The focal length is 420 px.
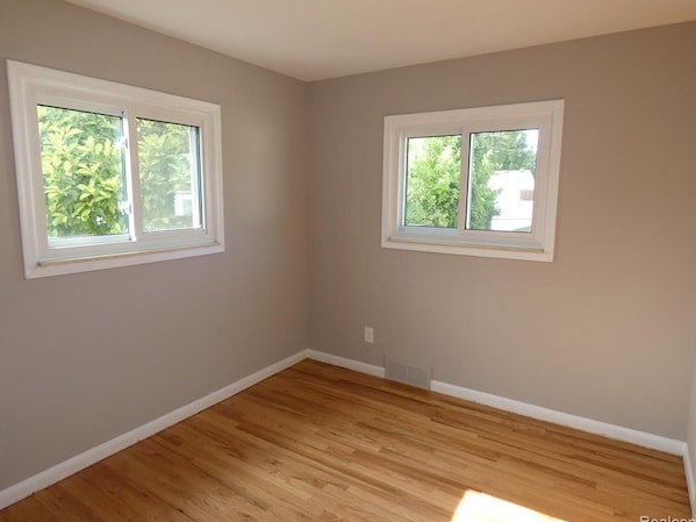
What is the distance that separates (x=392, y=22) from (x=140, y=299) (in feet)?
6.95

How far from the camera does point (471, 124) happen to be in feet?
9.51

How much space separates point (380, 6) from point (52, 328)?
7.49ft

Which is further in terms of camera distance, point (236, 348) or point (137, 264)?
point (236, 348)

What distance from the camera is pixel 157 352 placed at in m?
2.59

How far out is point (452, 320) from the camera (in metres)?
3.11

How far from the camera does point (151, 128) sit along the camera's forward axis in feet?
8.18

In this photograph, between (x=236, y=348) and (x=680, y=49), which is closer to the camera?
(x=680, y=49)

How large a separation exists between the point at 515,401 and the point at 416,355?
2.49ft

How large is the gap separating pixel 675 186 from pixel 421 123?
1583 millimetres

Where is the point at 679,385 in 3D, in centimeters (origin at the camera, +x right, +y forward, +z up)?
(190, 245, -71)

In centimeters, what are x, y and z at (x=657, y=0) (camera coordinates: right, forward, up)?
(145, 197, 122)

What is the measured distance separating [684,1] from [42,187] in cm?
318

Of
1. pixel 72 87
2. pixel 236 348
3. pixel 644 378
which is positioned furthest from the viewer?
pixel 236 348

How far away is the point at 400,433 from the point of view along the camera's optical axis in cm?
268

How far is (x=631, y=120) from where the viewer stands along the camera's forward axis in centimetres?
240

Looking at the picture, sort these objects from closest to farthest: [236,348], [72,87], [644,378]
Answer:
[72,87], [644,378], [236,348]

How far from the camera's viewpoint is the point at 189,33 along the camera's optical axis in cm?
242

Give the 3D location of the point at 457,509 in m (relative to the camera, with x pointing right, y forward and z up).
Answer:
(0.52, 2.03, -1.19)

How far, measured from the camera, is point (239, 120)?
9.79ft

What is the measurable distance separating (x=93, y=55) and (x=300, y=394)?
98.5 inches

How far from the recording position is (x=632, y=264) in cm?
248
